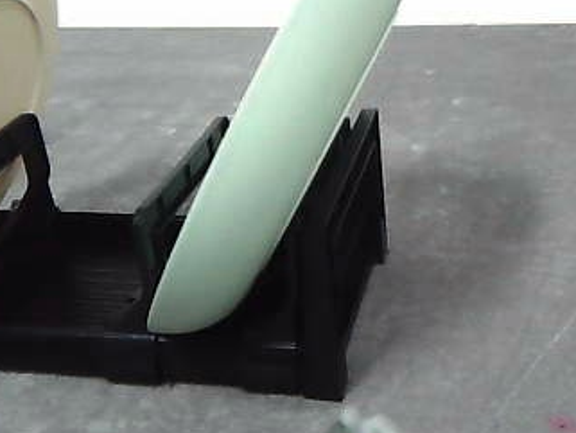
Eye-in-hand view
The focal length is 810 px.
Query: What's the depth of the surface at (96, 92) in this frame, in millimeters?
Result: 683 mm.
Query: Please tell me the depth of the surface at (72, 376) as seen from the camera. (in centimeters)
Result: 35.4 cm.
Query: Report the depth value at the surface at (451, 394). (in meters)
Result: 0.314 m.
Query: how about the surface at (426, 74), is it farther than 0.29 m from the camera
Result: Yes.
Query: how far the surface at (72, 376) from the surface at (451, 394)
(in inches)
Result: 6.4 in.
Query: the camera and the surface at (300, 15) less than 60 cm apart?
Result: Yes.
